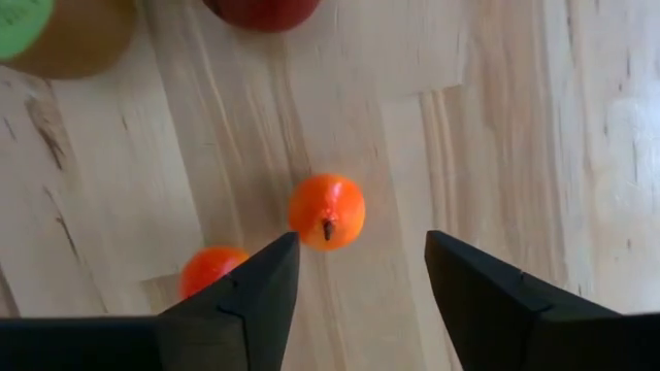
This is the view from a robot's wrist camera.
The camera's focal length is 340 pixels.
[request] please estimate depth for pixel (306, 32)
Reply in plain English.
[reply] From the lens, pixel (306, 32) is about 13.9 centimeters away.
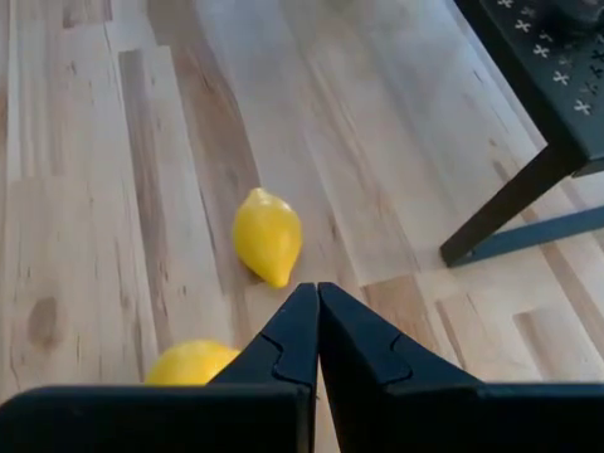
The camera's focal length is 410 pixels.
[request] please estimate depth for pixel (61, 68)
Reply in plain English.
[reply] From the lens, pixel (61, 68) is about 33.2 centimeters away.
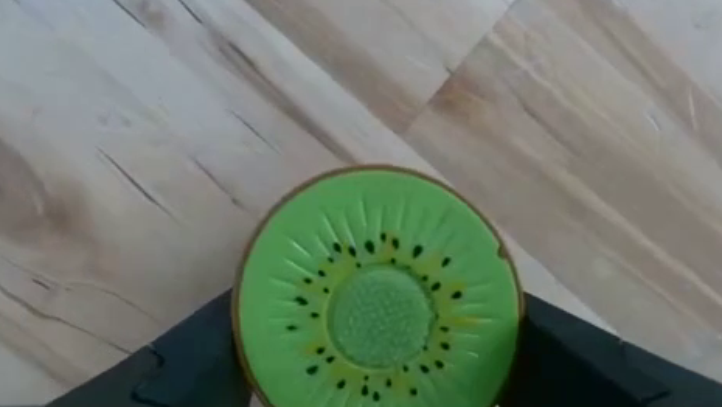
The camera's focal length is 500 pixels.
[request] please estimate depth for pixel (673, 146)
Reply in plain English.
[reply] From the lens, pixel (673, 146) is about 12.1 centimeters away.
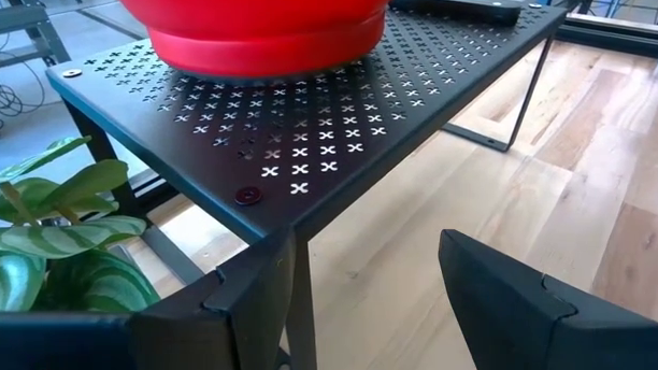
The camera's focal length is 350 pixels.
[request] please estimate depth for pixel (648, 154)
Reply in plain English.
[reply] From the lens, pixel (648, 154) is about 35.0 centimeters away.
